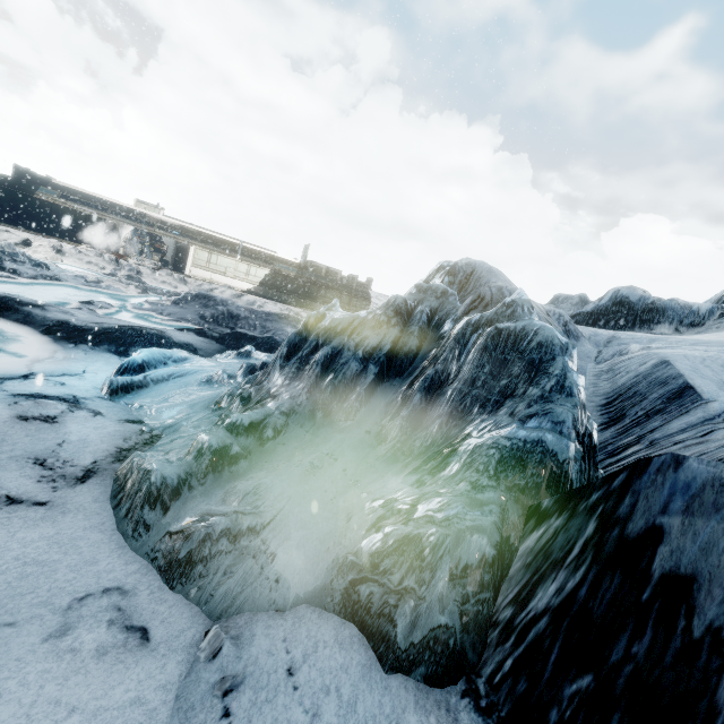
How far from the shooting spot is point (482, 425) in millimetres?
4020

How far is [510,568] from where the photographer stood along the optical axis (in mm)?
3188

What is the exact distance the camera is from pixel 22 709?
2.61 metres

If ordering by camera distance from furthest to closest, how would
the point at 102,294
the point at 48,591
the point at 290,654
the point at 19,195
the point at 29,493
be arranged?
the point at 19,195, the point at 102,294, the point at 29,493, the point at 48,591, the point at 290,654

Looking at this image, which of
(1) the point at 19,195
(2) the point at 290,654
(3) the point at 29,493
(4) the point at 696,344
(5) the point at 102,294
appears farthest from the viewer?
(1) the point at 19,195

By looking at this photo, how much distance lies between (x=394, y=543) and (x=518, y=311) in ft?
10.9

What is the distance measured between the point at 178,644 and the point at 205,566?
0.69m

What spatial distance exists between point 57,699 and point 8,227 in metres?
37.9

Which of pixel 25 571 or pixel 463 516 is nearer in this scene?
pixel 463 516

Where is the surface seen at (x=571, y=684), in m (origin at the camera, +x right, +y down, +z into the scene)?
(1.42, 2.19, 2.46)

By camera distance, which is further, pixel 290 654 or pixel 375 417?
pixel 375 417

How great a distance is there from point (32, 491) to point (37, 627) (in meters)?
2.07

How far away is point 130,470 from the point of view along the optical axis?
4.98 metres

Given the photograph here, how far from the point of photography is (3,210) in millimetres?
28391

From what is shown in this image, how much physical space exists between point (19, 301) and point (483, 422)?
1530cm

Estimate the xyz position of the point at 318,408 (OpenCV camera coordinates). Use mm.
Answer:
(-655, 706, 5445)

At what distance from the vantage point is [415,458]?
441 centimetres

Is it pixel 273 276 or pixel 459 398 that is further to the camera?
pixel 273 276

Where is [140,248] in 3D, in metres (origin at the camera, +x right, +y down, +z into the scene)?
(-23.04, -11.85, 37.72)

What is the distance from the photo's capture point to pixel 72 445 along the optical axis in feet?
18.3

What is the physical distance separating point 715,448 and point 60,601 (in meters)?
6.30

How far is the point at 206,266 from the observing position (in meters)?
33.9

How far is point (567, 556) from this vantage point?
2766 mm
